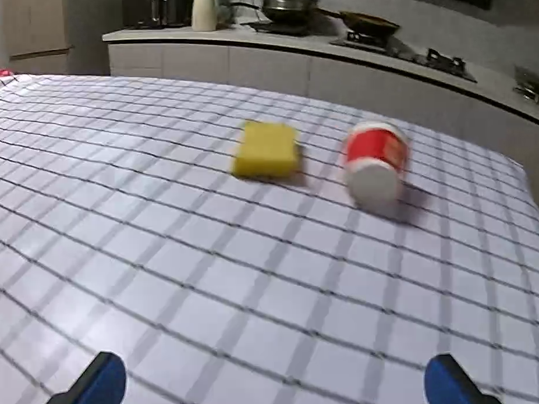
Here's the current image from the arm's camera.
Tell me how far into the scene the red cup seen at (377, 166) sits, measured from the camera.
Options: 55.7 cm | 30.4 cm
30.4 cm

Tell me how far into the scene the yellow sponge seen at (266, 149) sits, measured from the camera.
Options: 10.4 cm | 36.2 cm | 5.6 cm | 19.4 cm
36.2 cm

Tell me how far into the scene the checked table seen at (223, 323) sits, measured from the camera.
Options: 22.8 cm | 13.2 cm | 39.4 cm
22.8 cm

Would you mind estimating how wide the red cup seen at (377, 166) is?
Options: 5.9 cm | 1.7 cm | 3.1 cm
5.9 cm

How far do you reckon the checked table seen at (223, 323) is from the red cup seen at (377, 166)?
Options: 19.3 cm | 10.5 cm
19.3 cm

